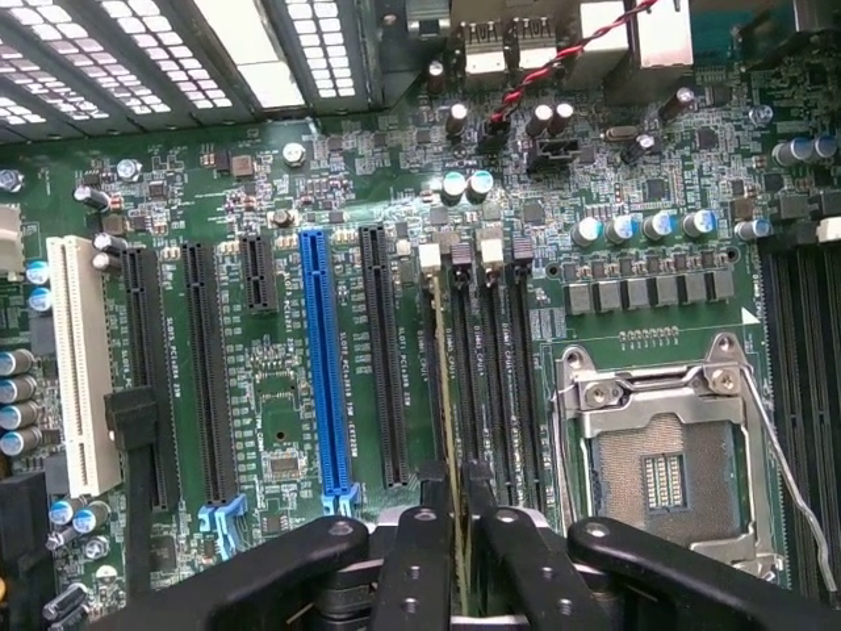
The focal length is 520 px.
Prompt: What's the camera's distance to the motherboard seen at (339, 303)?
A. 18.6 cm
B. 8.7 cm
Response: A

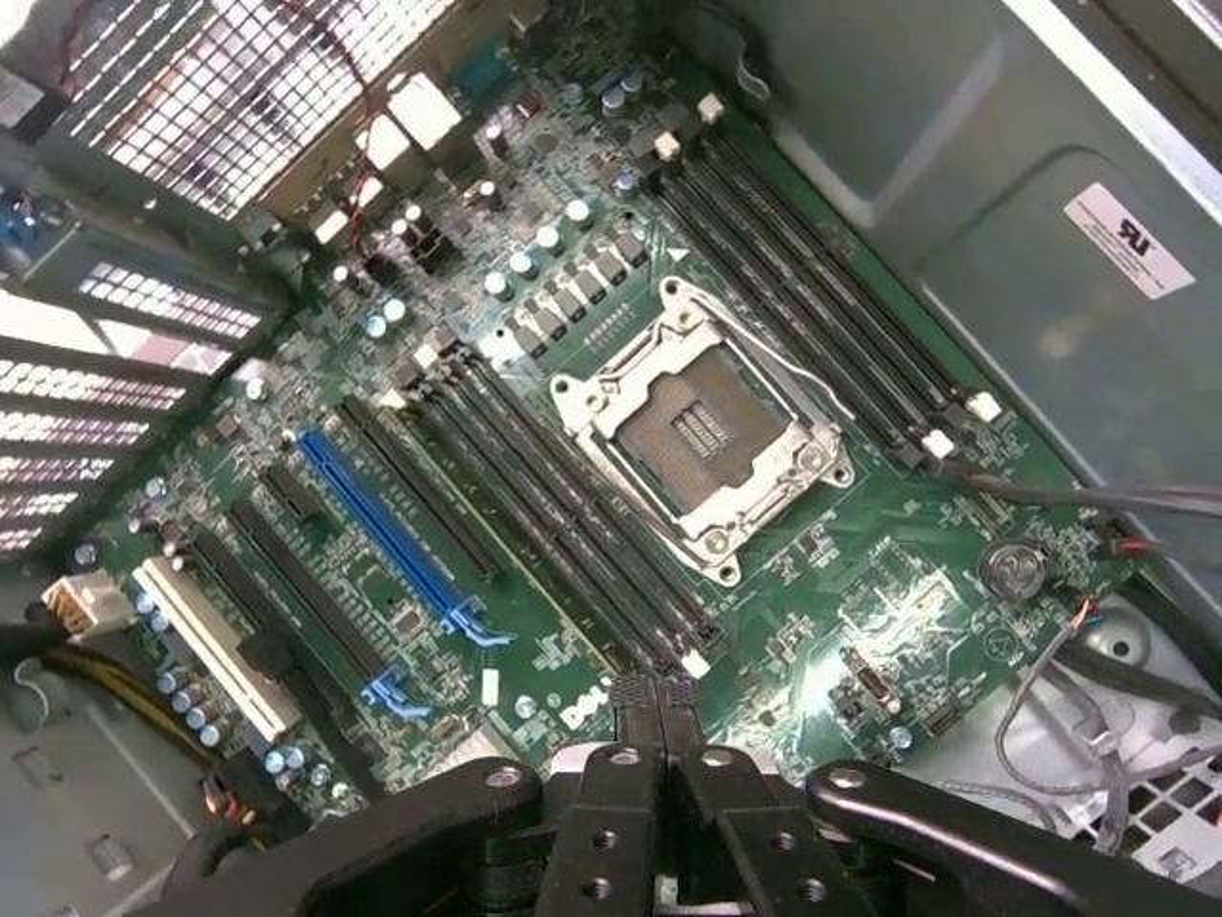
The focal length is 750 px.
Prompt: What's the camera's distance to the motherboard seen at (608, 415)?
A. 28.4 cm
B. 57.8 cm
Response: A

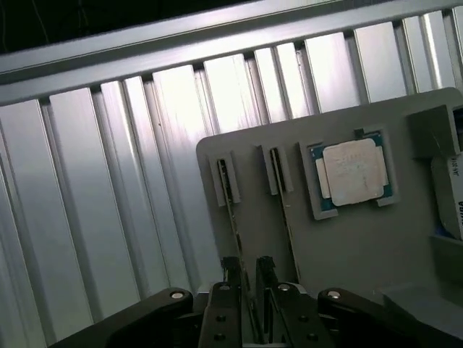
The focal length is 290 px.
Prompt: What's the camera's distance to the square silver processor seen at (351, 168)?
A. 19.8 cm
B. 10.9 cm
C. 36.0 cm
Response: A

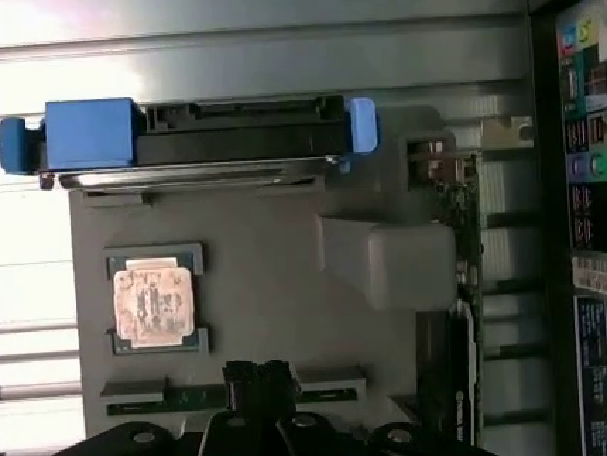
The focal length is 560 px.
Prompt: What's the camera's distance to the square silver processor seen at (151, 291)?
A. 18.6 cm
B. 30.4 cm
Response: B

